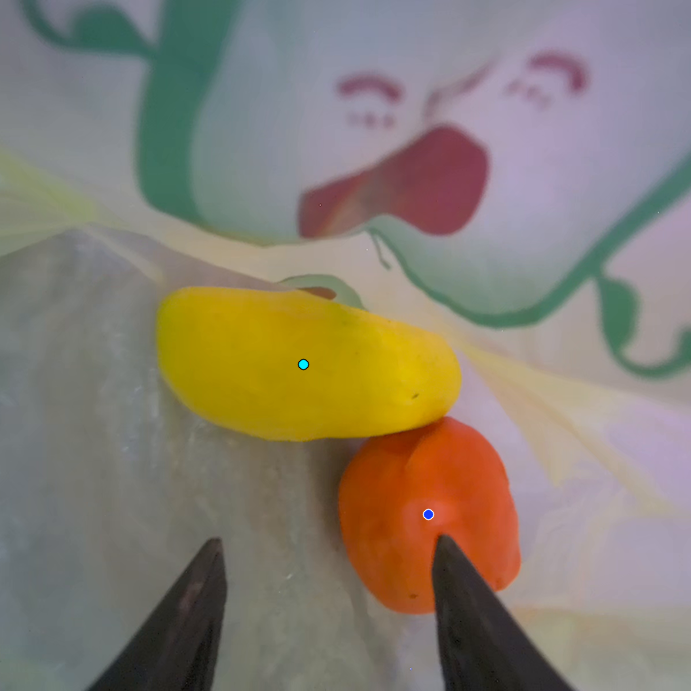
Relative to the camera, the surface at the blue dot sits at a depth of 0.143 meters.
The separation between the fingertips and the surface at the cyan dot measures 0.058 meters.
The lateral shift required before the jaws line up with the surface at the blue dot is 0.039 meters right.
